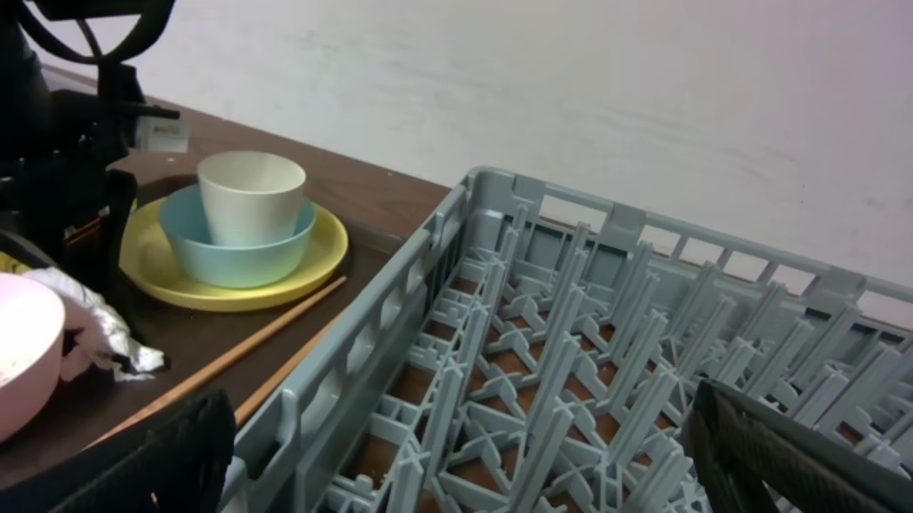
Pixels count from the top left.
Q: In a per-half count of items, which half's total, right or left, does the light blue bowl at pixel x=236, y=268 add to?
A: left
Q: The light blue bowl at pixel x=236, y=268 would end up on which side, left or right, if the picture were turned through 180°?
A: right
